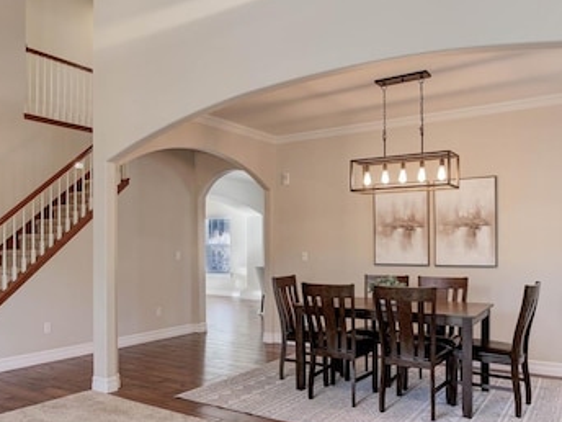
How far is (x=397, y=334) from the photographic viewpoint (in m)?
4.12

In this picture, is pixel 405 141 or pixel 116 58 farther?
pixel 405 141

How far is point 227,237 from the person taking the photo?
14394 mm

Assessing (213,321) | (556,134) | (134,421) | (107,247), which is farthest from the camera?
(213,321)

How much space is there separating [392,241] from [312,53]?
3465 mm

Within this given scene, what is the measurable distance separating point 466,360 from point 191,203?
525cm

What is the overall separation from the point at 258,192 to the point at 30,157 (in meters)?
6.45

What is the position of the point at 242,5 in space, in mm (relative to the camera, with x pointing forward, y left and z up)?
(3892, 299, 1528)

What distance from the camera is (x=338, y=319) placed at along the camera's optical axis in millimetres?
4403

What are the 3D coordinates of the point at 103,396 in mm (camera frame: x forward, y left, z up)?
(4362, 1590, -1661)

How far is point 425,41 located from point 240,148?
153 inches

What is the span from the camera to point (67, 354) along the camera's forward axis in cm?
590

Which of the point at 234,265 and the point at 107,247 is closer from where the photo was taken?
the point at 107,247

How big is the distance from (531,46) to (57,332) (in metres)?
5.48

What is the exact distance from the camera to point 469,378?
3.96 metres

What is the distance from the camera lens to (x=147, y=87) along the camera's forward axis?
14.5 feet

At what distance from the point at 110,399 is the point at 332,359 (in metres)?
2.06

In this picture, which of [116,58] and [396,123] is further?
[396,123]

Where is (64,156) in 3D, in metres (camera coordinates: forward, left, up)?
(7.40, 3.22, 0.80)

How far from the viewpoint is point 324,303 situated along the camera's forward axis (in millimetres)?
4368

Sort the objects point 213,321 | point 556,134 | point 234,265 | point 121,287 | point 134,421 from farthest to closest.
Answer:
point 234,265
point 213,321
point 121,287
point 556,134
point 134,421

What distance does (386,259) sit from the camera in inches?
254

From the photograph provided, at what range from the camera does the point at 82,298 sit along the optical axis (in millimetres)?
6127
